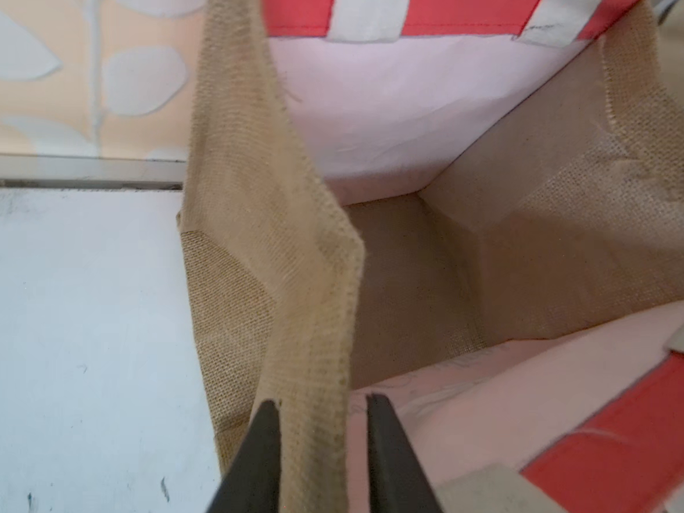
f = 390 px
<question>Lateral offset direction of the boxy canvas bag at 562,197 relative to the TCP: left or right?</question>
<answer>Right.</answer>
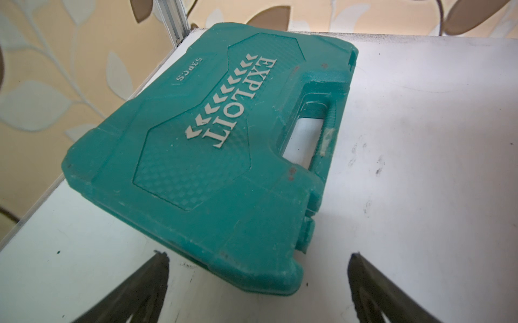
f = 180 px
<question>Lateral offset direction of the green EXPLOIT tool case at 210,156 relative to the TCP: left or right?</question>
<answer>Left.</answer>
